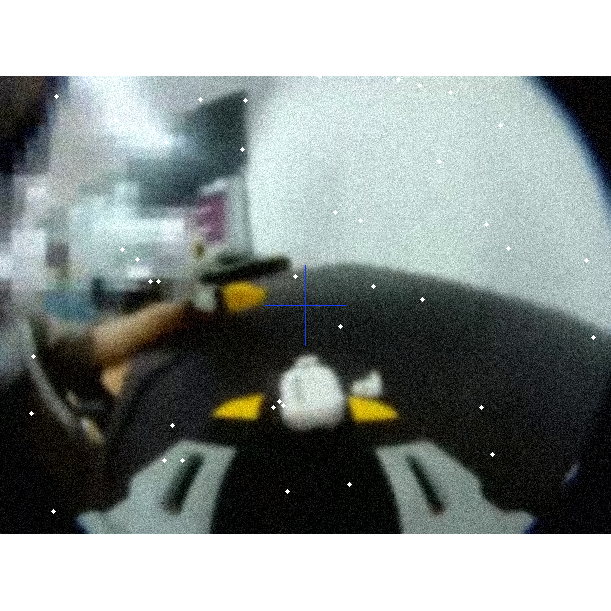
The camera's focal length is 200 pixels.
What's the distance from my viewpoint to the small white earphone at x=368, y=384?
About 5.6 inches
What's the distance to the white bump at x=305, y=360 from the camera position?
About 7.1 inches
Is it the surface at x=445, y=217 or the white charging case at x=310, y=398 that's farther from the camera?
The surface at x=445, y=217
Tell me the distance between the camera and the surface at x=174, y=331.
About 11.5 inches
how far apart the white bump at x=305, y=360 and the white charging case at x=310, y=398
About 3.1 inches
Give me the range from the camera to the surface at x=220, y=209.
About 24.6 inches
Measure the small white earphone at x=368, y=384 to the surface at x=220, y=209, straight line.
About 28.7 inches
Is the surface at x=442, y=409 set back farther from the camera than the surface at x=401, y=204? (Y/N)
N
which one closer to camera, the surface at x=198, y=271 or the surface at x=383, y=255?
The surface at x=198, y=271
